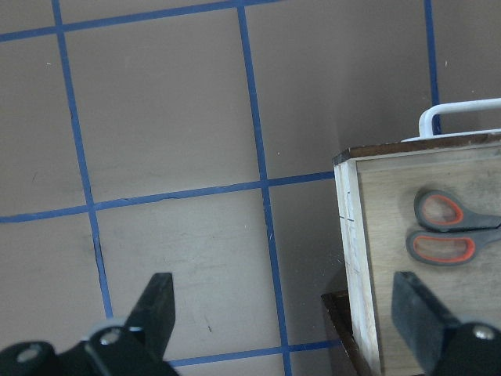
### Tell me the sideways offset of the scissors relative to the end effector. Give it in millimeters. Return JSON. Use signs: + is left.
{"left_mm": -202}

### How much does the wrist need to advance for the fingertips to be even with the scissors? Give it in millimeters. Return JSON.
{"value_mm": 225}

